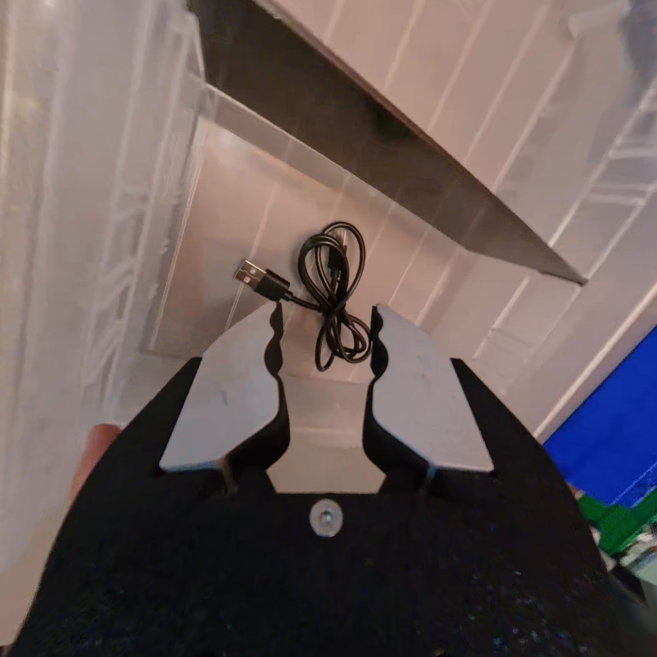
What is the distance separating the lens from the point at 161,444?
6.5 cm

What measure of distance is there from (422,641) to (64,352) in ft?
0.294

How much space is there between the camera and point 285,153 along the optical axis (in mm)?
135

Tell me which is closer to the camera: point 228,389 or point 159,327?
point 228,389

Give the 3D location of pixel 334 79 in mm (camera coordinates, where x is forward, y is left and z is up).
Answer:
(114, -2, 103)

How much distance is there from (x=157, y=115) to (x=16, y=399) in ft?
0.270

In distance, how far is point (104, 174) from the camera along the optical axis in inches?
2.59

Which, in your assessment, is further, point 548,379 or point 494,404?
point 548,379

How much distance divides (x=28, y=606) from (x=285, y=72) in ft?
1.212

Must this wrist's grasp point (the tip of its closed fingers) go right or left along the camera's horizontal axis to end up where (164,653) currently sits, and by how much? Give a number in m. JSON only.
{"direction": "left", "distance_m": 0.021}

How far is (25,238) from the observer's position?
0.058m

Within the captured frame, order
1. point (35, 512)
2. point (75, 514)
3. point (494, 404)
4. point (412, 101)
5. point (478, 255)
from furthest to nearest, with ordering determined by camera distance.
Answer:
1. point (478, 255)
2. point (412, 101)
3. point (35, 512)
4. point (494, 404)
5. point (75, 514)

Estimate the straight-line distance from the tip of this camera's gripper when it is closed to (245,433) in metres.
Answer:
0.086

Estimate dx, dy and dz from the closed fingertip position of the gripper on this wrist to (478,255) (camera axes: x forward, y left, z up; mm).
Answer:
(66, -114, 45)

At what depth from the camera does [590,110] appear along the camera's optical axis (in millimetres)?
194

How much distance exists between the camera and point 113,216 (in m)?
0.082

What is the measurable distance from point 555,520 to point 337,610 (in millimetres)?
44

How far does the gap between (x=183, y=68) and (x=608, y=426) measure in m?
0.617

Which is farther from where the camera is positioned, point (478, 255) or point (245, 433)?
point (478, 255)

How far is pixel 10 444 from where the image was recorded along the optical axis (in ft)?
0.231

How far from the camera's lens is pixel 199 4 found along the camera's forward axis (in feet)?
0.287

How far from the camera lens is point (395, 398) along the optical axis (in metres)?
0.077

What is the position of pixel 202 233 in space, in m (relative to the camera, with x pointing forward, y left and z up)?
(0.137, 0.063, 0.047)

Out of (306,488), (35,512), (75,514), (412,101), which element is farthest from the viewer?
(306,488)

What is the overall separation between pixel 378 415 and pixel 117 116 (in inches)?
3.65

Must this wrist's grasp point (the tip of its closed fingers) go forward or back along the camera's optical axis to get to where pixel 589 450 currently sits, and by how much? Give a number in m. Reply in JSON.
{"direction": "forward", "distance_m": 0.278}

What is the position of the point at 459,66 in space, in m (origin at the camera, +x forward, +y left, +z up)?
(0.148, -0.070, 0.140)
